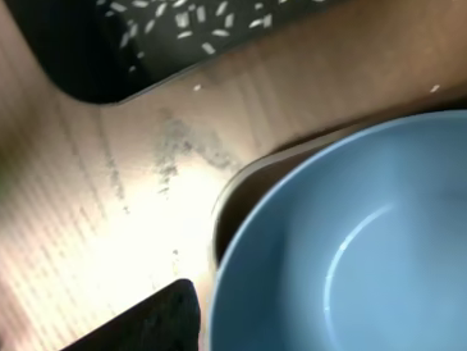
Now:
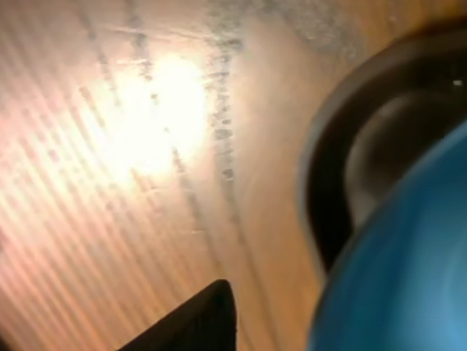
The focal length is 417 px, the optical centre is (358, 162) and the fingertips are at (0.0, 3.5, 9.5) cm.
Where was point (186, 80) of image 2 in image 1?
[143, 195]
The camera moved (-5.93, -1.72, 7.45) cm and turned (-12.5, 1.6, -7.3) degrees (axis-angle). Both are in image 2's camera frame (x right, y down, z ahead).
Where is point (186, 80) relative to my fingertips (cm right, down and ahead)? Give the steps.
In image 1: (143, 195)
Lens distortion: small
Without the rotation = (143, 195) rotated by (12.5, -1.6, 7.3) degrees = (128, 74)
Shift in x = 128 - 186 = -58 px
Pixels from centre = 128 - 358 = -230 px
Depth = (focal length · move right - pixels from centre · move ahead) / shift = (417 · (-5.93) - (-230) · 7.45) / (-58) = (-2472.81 - (-1713.5)) / (-58) = -759.31 / (-58) = 13.1 cm
Right of the camera = (x - centre x) · depth / focal length = (186 - 358) · 13.1 / 417 = -5.4 cm
Down from the camera = (y - centre y) · depth / focal length = (80 - 162) · 13.1 / 417 = -2.6 cm
From the fingertips = (right, down, depth) - fingertips = (-5.4, -2.6, 13.1) - (0.0, 3.5, 9.5) = (-5.4, -6.1, 3.6) cm
Between the fingers? no
